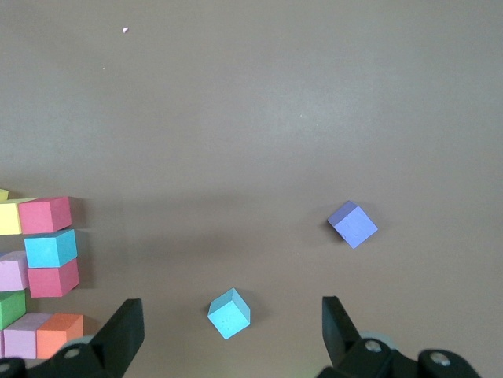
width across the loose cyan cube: 0.08 m
